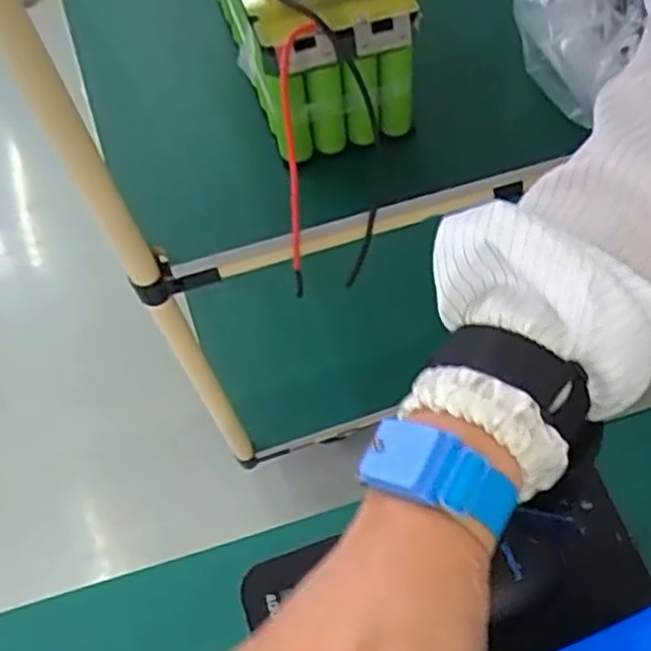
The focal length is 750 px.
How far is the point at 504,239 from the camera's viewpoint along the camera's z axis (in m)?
0.29

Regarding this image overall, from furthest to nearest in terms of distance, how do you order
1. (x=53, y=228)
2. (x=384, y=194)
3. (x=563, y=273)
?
(x=53, y=228)
(x=384, y=194)
(x=563, y=273)

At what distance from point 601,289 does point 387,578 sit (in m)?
0.13

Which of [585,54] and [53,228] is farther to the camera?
[53,228]

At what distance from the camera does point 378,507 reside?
0.28 meters

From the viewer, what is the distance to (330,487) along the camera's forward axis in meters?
1.28

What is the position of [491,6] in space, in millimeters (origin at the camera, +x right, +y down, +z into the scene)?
(256, -479, 1160)

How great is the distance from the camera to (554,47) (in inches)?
27.58

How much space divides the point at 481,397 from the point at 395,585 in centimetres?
7.7

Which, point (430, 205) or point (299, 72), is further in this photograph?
point (430, 205)

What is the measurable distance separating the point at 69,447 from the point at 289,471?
36.3cm

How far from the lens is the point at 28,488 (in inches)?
49.47

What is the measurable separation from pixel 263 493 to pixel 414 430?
3.287 ft

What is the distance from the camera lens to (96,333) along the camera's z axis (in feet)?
4.36

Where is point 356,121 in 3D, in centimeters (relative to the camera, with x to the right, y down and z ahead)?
(3.2, -19.2, 73.8)

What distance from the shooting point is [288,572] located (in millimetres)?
394

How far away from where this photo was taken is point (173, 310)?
0.81 metres

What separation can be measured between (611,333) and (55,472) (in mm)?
1154

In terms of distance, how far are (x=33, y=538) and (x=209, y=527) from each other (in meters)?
0.28

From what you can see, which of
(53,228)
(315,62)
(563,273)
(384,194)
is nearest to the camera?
(563,273)

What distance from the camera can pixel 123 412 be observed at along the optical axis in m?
1.32

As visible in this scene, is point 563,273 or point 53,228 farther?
point 53,228

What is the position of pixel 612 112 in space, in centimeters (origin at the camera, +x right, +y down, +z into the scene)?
(11.8, -8.7, 30.2)
